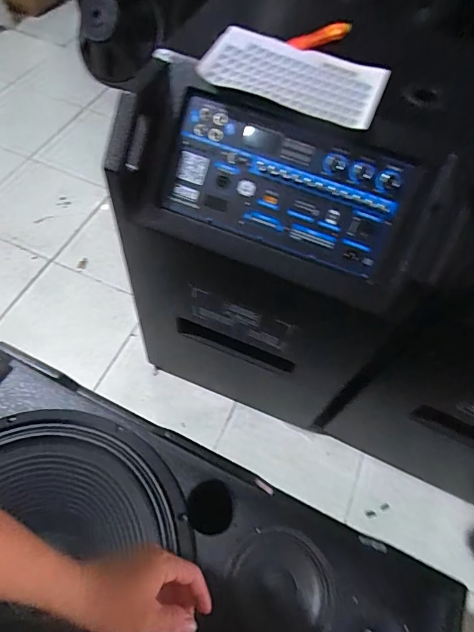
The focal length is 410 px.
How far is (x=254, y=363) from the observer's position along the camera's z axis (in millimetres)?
999

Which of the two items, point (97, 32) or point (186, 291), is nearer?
point (186, 291)

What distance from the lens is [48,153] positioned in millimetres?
1707

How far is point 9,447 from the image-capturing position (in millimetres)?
644

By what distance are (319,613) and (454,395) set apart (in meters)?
0.470

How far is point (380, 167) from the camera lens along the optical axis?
62.1cm

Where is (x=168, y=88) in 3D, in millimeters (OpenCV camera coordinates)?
(-105, -351, 633)

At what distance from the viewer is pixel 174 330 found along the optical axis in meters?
1.022

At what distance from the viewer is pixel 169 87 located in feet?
2.087

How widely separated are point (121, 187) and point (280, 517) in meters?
0.581

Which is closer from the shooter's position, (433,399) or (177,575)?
(177,575)

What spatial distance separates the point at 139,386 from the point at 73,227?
2.165 feet

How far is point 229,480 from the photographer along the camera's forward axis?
0.634 m

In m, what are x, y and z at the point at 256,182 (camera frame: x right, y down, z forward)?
(0.032, -0.218, 0.670)

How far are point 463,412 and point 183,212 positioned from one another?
66.9 centimetres

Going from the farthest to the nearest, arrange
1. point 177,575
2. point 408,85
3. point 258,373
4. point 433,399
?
point 258,373
point 433,399
point 408,85
point 177,575

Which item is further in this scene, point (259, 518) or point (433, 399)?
point (433, 399)

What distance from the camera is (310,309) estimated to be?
742mm

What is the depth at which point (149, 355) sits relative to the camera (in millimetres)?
1244

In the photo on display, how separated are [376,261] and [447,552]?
0.902 metres

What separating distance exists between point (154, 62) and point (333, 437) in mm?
1018

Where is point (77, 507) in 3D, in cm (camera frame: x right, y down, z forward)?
(-24.6, 29.5, 63.1)

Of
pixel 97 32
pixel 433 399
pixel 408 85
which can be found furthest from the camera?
pixel 97 32
